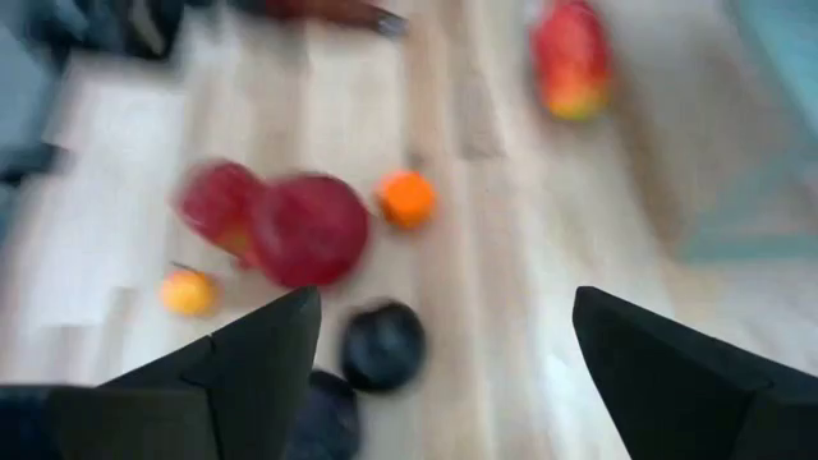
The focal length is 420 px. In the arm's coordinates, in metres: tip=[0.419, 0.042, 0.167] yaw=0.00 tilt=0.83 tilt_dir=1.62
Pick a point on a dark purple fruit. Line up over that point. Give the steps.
Dark purple fruit: at (385, 336)
Going straight down, the gripper lands at: (441, 388)
Offset right in the image ≈ -0.032 m
Offset up in the image ≈ 0.022 m
Image right, in the arm's axes = (cos(yaw), sin(yaw)) = (cos(0.00), sin(0.00)) = (1.000, 0.000)
Image up, in the arm's axes = (-sin(yaw), cos(yaw)) = (0.000, 1.000)
Move = offset right × image right + offset up × image up = -0.032 × (1.000, 0.000) + 0.022 × (0.000, 1.000) = (-0.032, 0.022) m
Goal = tip + move = (0.419, 0.042) + (-0.032, 0.022) = (0.387, 0.064) m
Distance to move = √((-0.032)² + 0.022²) = 0.039 m
Lined up before the move (within 0.02 m)? 0.039 ≥ 0.02, so no
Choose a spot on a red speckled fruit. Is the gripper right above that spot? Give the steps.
Red speckled fruit: at (311, 216)
Going straight down, the gripper lands at: (441, 388)
Offset right in the image ≈ -0.074 m
Offset up in the image ≈ 0.086 m
Image right, in the arm's axes = (cos(yaw), sin(yaw)) = (cos(0.00), sin(0.00)) = (1.000, 0.000)
Image up, in the arm's axes = (-sin(yaw), cos(yaw)) = (0.000, 1.000)
Move = offset right × image right + offset up × image up = -0.074 × (1.000, 0.000) + 0.086 × (0.000, 1.000) = (-0.074, 0.086) m
Goal = tip + move = (0.419, 0.042) + (-0.074, 0.086) = (0.345, 0.128) m
Distance to move = √((-0.074)² + 0.086²) = 0.113 m
Lined up (within 0.02 m)? 0.113 ≥ 0.02, so no
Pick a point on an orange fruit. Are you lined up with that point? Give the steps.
Orange fruit: at (407, 192)
Going straight down, the gripper lands at: (441, 388)
Offset right in the image ≈ -0.021 m
Offset up in the image ≈ 0.127 m
Image right, in the arm's axes = (cos(yaw), sin(yaw)) = (cos(0.00), sin(0.00)) = (1.000, 0.000)
Image up, in the arm's axes = (-sin(yaw), cos(yaw)) = (0.000, 1.000)
Move = offset right × image right + offset up × image up = -0.021 × (1.000, 0.000) + 0.127 × (0.000, 1.000) = (-0.021, 0.127) m
Goal = tip + move = (0.419, 0.042) + (-0.021, 0.127) = (0.398, 0.169) m
Distance to move = √((-0.021)² + 0.127²) = 0.129 m
Lined up (within 0.02 m)? 0.129 ≥ 0.02, so no
